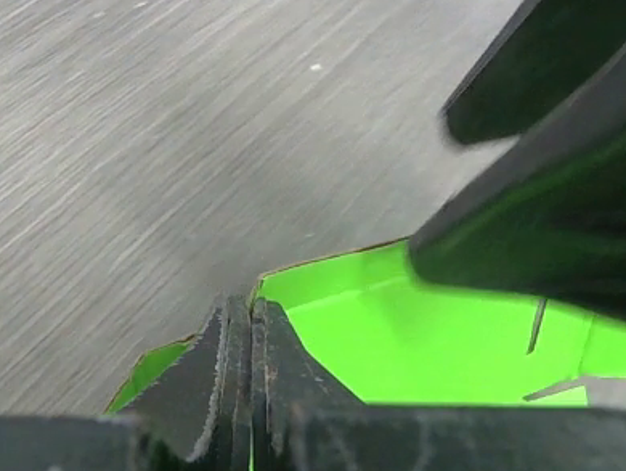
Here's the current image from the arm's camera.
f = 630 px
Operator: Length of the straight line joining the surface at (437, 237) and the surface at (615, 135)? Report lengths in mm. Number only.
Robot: 49
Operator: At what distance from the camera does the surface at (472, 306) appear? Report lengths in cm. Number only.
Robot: 20.2
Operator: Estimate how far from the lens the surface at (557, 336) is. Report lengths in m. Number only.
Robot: 0.242
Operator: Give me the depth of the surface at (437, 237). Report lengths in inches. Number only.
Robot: 5.4
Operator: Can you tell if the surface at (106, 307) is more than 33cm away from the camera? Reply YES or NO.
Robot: NO.
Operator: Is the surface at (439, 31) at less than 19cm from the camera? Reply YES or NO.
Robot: NO.
